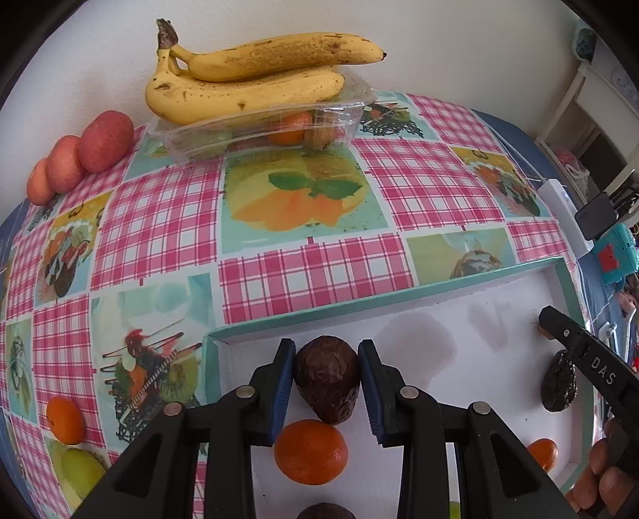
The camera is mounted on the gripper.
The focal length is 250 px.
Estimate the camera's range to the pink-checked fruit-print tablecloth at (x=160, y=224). Approx. 15.5 cm
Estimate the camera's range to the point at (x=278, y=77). Approx. 14.6 cm
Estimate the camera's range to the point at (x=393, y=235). Approx. 16.4 cm
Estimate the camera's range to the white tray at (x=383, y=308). Approx. 13.5 cm
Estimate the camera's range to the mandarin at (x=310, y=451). Approx. 9.0 cm
